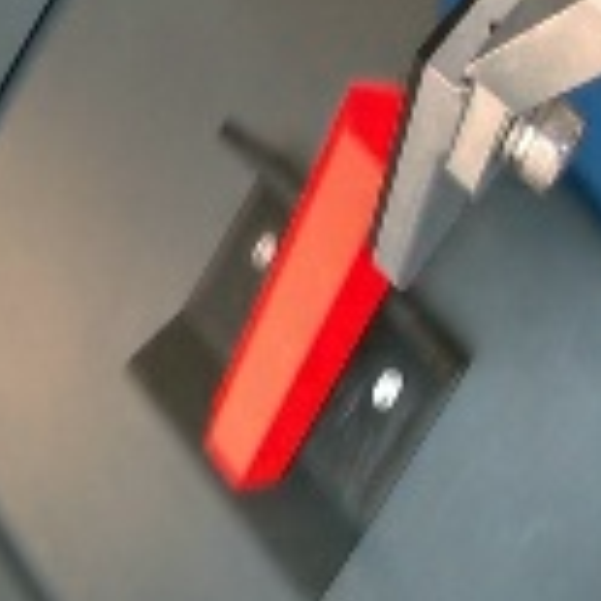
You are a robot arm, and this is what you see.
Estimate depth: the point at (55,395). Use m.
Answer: 0.414
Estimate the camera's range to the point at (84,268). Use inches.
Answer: 16.2
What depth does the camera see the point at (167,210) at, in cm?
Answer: 39.8
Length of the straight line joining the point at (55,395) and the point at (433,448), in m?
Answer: 0.202
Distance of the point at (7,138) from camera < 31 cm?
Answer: nope
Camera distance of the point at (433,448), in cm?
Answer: 36.4
